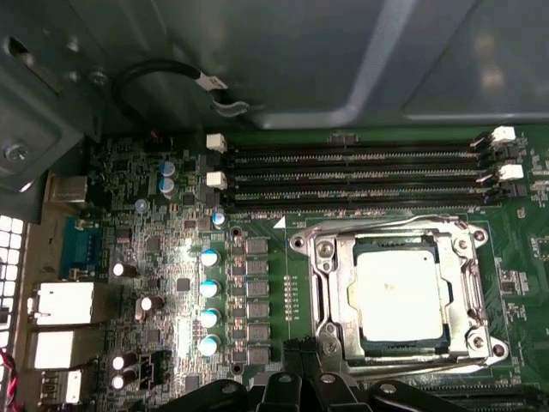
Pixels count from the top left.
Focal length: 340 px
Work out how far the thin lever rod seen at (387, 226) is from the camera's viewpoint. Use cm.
17.5 cm.
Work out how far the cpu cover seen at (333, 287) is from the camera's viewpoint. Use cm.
16.5 cm.
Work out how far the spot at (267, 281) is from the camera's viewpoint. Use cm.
16.6 cm.
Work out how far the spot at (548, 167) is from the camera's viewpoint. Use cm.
18.5 cm.
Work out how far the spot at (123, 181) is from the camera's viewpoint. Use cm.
18.3 cm.
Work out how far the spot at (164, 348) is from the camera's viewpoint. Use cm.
16.4 cm.
